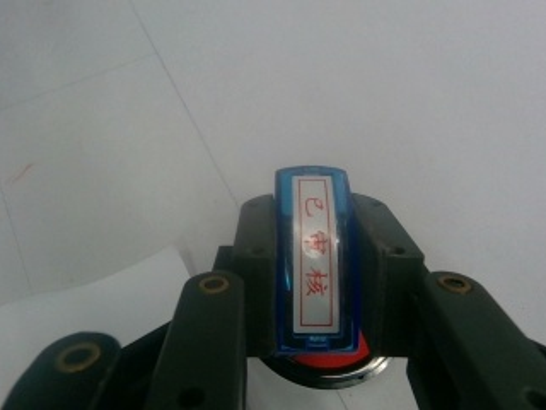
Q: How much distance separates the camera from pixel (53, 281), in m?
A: 0.154 m
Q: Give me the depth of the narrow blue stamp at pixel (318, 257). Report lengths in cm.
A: 8.2 cm
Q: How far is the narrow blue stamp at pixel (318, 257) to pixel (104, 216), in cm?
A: 11.9 cm
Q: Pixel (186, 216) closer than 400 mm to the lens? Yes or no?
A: yes
